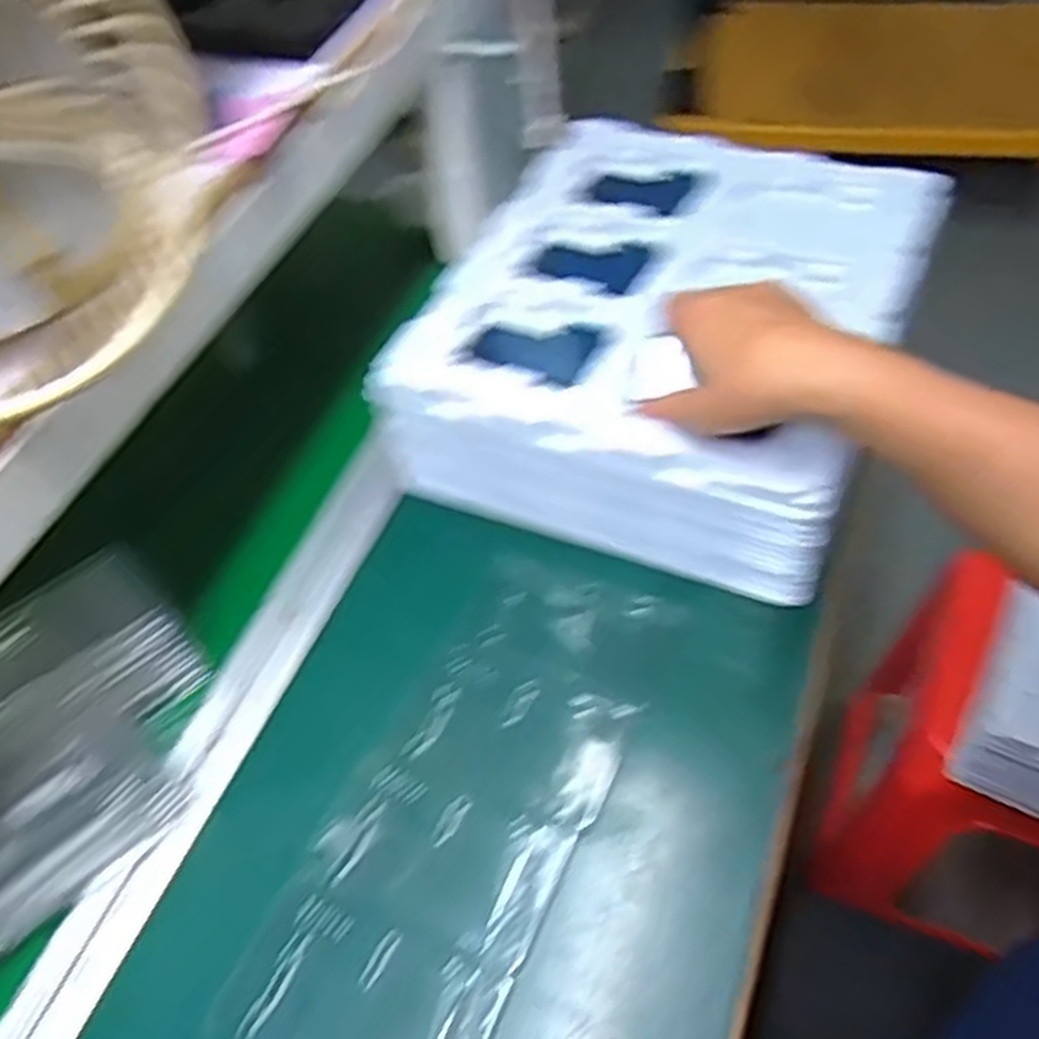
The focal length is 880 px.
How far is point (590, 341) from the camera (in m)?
0.557
